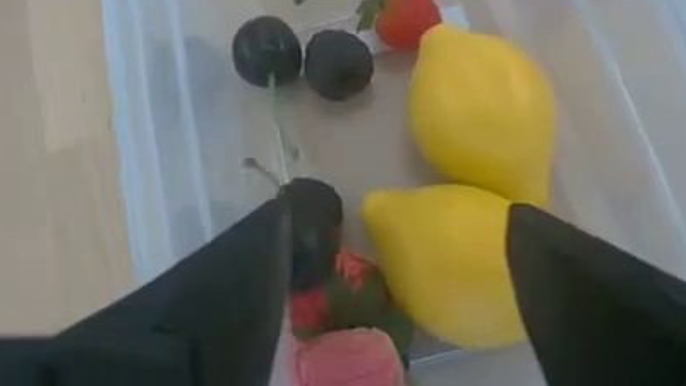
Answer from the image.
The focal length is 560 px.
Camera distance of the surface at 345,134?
0.202 meters.

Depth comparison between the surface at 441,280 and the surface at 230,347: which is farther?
The surface at 441,280.

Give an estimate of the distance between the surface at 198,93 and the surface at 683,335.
0.183 meters.

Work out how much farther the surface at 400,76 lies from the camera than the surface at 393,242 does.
0.044 meters.

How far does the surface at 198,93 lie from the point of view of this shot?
0.210 meters.

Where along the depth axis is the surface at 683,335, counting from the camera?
0.064 meters.

